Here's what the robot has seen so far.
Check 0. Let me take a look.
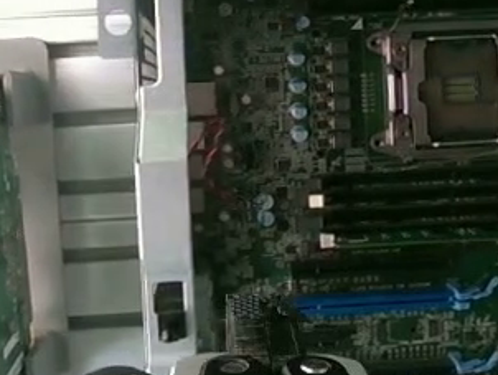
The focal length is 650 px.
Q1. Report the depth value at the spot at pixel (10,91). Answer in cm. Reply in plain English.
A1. It's roughly 32.4 cm from the lens.

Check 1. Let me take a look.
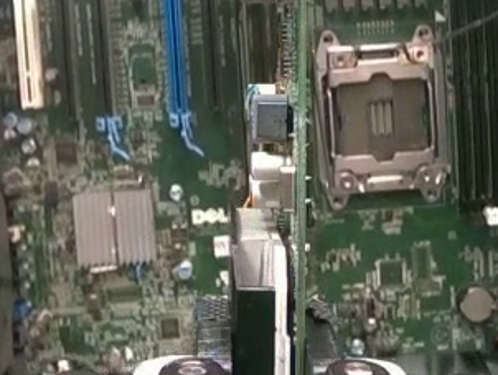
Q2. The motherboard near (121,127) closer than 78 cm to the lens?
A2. yes

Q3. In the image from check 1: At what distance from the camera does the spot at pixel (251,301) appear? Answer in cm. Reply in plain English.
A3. That's 12.4 cm.

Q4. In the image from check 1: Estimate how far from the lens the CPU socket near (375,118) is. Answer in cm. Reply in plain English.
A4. The depth is 37.5 cm.

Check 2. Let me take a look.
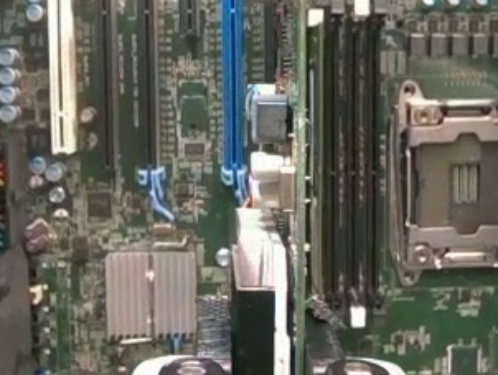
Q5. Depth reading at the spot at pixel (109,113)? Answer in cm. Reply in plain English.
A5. I'd say 31.2 cm.

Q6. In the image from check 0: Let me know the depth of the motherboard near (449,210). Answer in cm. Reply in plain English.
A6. That's 36.7 cm.

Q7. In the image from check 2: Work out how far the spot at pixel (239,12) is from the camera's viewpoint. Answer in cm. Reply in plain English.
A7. Close to 30.4 cm.

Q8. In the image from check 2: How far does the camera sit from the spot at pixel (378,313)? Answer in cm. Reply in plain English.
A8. About 32.1 cm.

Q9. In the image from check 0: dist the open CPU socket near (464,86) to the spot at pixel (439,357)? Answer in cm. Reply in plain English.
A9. About 15.4 cm apart.

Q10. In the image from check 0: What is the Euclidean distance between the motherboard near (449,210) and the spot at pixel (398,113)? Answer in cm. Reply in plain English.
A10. It's about 6.2 cm.

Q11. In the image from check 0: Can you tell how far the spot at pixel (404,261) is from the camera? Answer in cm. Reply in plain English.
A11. It's roughly 37.2 cm from the lens.

